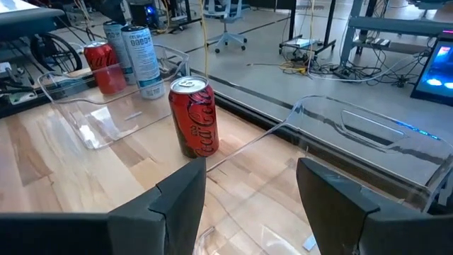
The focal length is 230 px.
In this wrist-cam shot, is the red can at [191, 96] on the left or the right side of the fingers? left
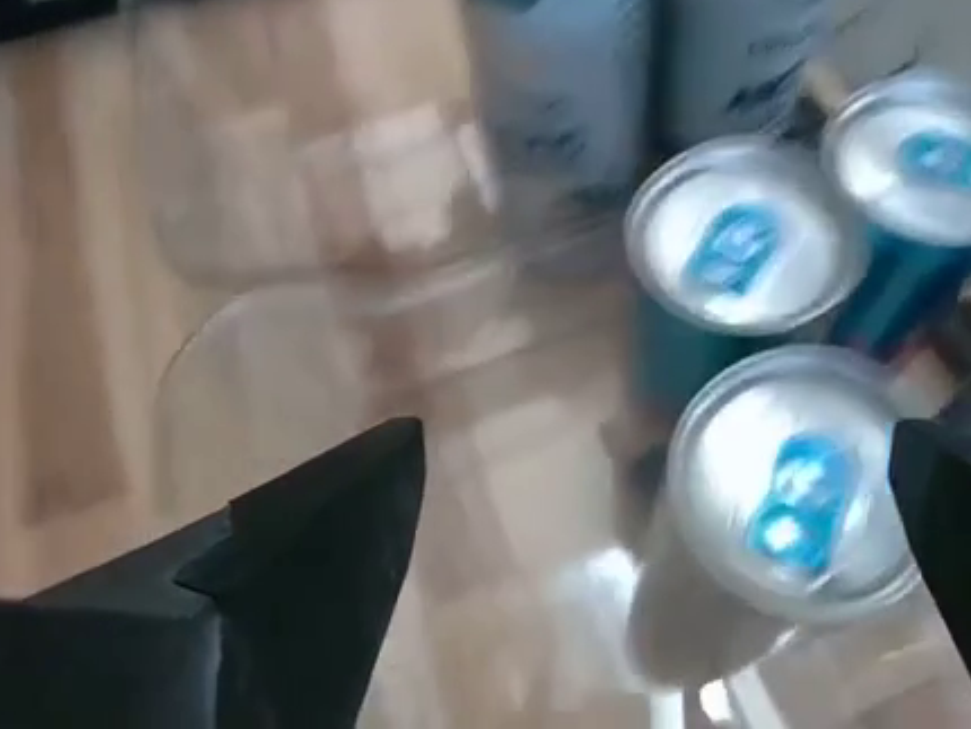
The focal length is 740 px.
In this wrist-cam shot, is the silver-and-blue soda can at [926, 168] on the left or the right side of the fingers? right
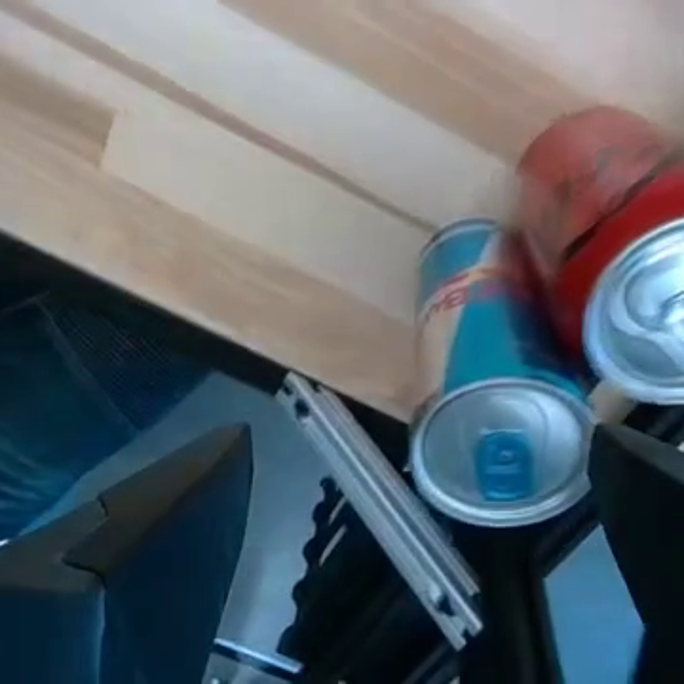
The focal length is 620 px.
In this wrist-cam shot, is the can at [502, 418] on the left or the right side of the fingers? right
